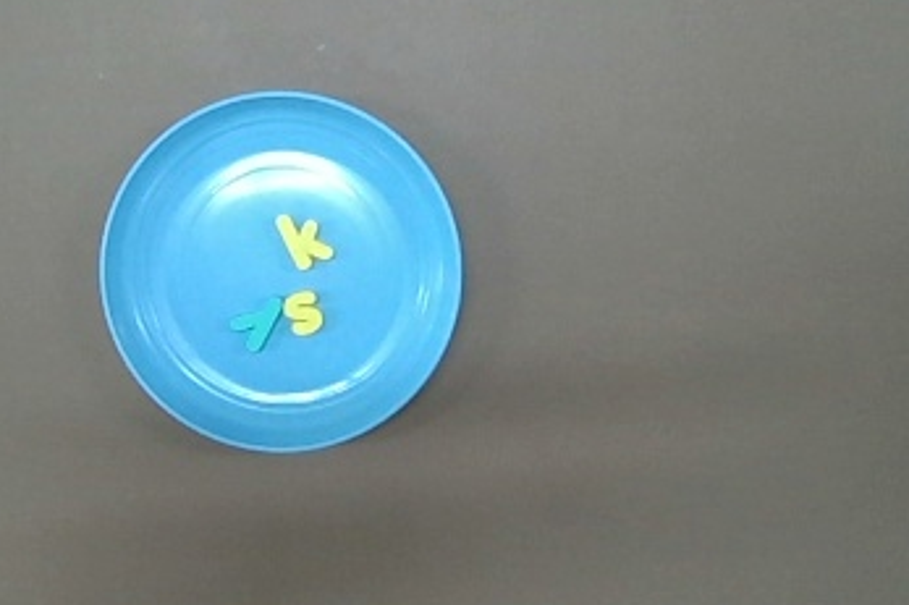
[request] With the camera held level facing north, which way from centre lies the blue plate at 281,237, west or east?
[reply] West.
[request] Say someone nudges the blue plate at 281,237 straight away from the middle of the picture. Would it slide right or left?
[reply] Left.
